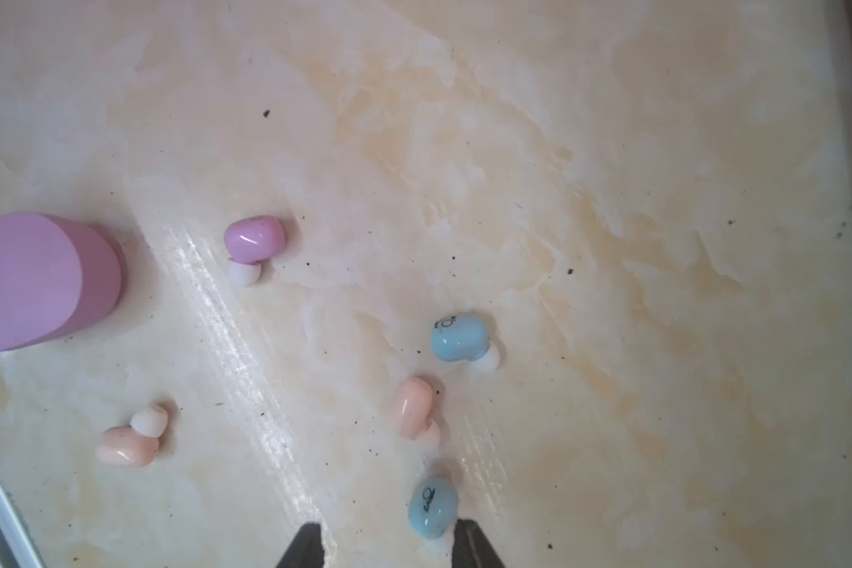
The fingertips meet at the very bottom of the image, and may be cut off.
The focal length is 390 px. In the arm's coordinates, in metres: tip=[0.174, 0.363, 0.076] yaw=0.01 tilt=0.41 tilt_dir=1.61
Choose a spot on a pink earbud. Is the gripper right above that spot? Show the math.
Pink earbud: at (411, 405)
Spot straight below the gripper: (388, 450)
Gap right in the picture ≈ 0.009 m
Gap up in the picture ≈ 0.019 m
Picture right, in the arm's axes = (cos(yaw), sin(yaw)) = (cos(0.01), sin(0.01)) = (1.000, 0.010)
Picture up, in the arm's axes = (-sin(yaw), cos(yaw)) = (-0.010, 1.000)
Move = gap right · picture right + gap up · picture up = 0.009 · (1.000, 0.010) + 0.019 · (-0.010, 1.000) = (0.009, 0.019) m
Target = tip + move = (0.174, 0.363) + (0.009, 0.019) = (0.183, 0.382) m
Length of the move = √(0.009² + 0.019²) = 0.021 m
Lined up (within 0.02 m)? 0.021 ≥ 0.02, so no
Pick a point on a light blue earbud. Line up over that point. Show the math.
Light blue earbud: at (432, 507)
Spot straight below the gripper: (388, 450)
Gap right in the picture ≈ 0.017 m
Gap up in the picture ≈ -0.016 m
Picture right, in the arm's axes = (cos(yaw), sin(yaw)) = (cos(0.01), sin(0.01)) = (1.000, 0.010)
Picture up, in the arm's axes = (-sin(yaw), cos(yaw)) = (-0.010, 1.000)
Move = gap right · picture right + gap up · picture up = 0.017 · (1.000, 0.010) + (-0.016) · (-0.010, 1.000) = (0.017, -0.016) m
Target = tip + move = (0.174, 0.363) + (0.017, -0.016) = (0.191, 0.347) m
Length of the move = √(0.017² + (-0.016)²) = 0.023 m
Already lined up (within 0.02 m)? 0.023 ≥ 0.02, so no
